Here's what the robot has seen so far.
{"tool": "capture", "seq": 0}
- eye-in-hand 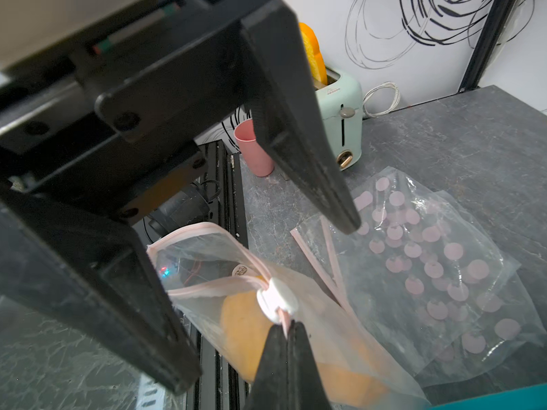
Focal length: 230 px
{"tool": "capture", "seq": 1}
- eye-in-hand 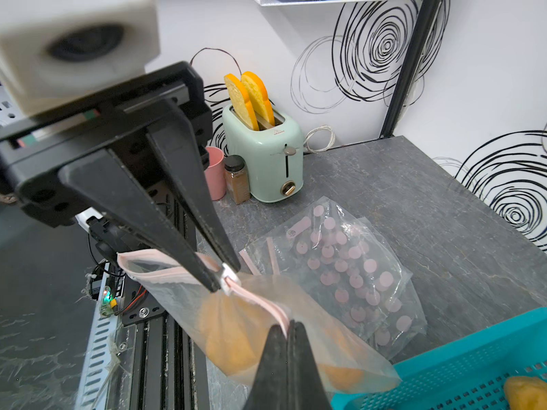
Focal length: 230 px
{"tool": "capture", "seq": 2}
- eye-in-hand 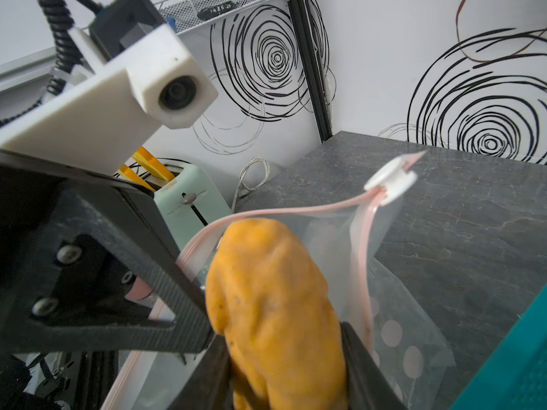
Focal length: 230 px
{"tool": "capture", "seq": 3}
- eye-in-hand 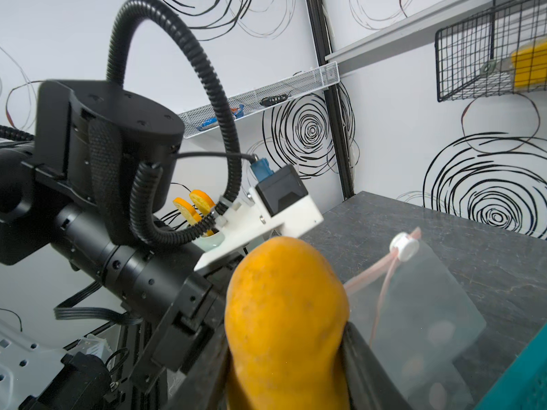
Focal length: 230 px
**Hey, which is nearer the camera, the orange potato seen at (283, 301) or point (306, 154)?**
the orange potato seen at (283, 301)

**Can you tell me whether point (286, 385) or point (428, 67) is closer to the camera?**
point (286, 385)

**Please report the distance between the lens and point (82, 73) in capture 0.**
~6.7cm

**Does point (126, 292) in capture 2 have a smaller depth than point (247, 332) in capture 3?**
no

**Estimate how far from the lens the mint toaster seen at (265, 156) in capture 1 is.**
~46.5cm

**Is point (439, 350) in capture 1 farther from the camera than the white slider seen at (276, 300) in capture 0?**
yes

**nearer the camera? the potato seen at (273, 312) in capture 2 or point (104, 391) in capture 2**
the potato seen at (273, 312) in capture 2

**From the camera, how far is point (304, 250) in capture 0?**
~39.8cm

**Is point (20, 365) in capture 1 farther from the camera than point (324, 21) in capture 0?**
no

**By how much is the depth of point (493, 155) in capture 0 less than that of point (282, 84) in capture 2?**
20.5cm

